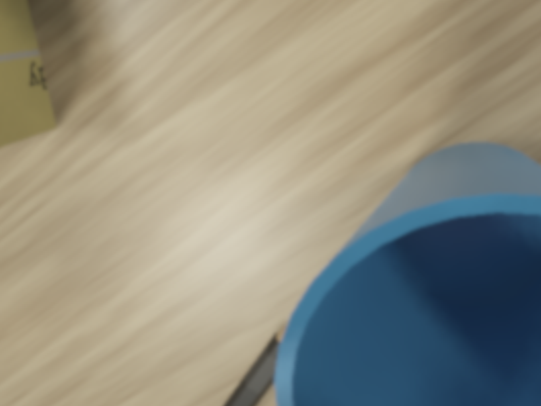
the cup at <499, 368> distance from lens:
6.3 inches
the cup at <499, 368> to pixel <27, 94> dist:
5.9 inches
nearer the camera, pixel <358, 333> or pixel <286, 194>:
pixel <358, 333>
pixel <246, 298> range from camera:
8.4 inches
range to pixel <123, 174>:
8.3 inches
